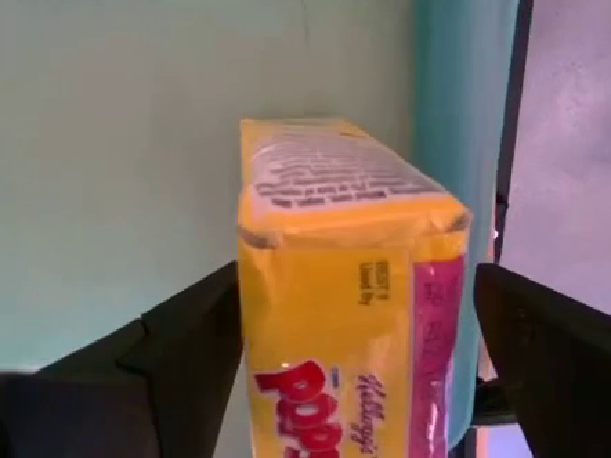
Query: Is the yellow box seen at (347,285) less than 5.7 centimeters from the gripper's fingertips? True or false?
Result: true
